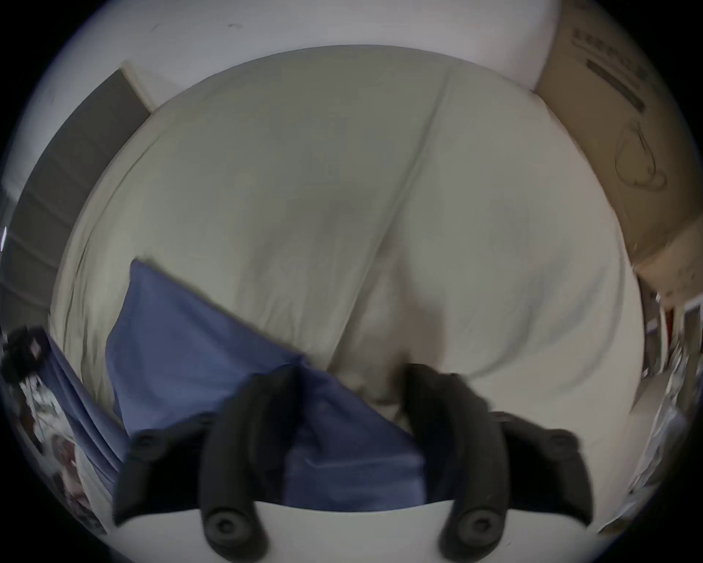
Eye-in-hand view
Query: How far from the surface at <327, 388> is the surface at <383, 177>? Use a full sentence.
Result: Between the surface at <383, 177> and the surface at <327, 388>, the distance is 141 mm.
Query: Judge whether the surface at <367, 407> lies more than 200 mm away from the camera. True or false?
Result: false
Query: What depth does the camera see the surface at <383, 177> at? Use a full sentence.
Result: The distance between the lens and the surface at <383, 177> is 137 mm.
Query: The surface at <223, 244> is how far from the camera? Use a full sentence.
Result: The image puts the surface at <223, 244> at a depth of 128 mm.
